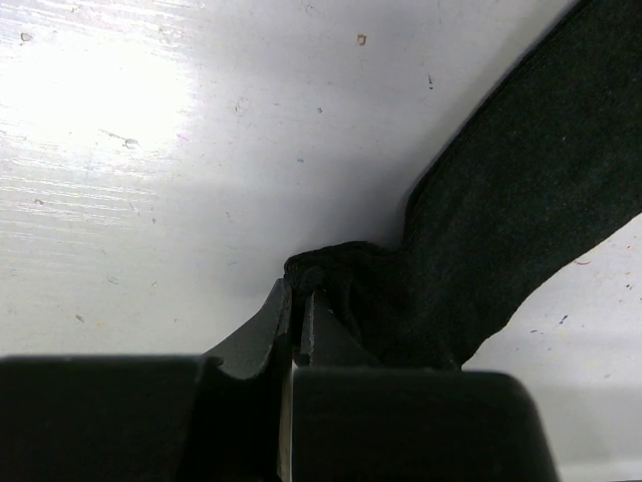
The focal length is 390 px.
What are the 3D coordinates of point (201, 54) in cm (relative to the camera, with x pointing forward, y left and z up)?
(10.7, 3.3, 5.2)

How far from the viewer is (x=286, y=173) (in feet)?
0.428

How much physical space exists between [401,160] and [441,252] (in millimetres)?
42

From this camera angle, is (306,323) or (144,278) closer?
(306,323)

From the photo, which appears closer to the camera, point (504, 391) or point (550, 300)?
point (504, 391)

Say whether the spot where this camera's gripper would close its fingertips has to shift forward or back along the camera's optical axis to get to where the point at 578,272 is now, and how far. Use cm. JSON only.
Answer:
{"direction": "forward", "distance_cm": 3.0}

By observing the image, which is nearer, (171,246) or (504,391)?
(504,391)

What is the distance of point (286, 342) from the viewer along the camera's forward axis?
89mm

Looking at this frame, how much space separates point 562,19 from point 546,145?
0.038 meters

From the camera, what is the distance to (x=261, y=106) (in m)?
0.117

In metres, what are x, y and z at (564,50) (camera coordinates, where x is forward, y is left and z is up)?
(0.119, -0.075, 0.059)

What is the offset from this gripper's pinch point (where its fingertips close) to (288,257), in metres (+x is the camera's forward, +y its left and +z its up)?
(0.001, 0.006, 0.012)

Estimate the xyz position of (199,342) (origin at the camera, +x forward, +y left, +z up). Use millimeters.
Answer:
(169, 52, -43)

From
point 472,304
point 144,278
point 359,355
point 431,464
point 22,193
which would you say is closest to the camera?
point 431,464

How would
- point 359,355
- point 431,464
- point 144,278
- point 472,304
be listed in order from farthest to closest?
point 472,304, point 144,278, point 359,355, point 431,464

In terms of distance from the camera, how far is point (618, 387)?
0.796 feet

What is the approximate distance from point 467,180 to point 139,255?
4.72 inches

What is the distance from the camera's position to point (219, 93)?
0.373ft

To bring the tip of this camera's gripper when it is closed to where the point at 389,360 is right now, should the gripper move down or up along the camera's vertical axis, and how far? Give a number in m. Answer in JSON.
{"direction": "down", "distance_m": 0.037}

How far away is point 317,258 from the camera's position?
0.491 feet

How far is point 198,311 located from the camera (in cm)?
15.9

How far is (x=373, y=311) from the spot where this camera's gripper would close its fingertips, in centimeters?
3.4

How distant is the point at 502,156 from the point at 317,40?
0.242ft

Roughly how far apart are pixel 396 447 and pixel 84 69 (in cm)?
12.0

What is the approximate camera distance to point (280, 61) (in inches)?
4.38

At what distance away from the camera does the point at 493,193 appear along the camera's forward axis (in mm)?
143

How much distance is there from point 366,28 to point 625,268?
0.543 feet
